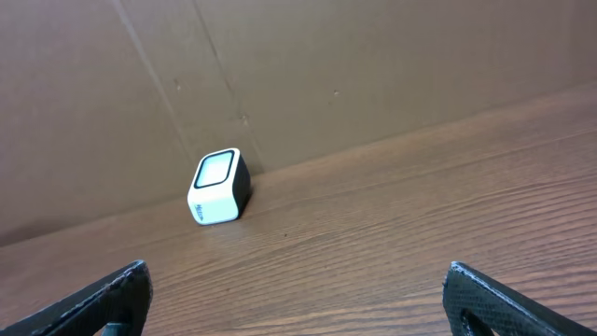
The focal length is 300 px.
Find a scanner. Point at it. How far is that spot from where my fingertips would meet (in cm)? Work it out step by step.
Where the fingertips would meet: pixel (295, 277), depth ≈ 9.5 cm
Scanner: pixel (217, 188), depth ≈ 51.9 cm
Forward = object depth − fingertip depth = 51.9 − 9.5 = 42.4 cm
Right of the fingertips ≈ -13.3 cm
Down from the fingertips ≈ 0.2 cm
Straight-line distance = √(forward² + right² + down²) = √(42.4² + (-13.3)² + 0.2²) = 44.4 cm
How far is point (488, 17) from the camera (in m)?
0.515
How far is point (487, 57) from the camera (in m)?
0.543
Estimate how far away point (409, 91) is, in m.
0.580
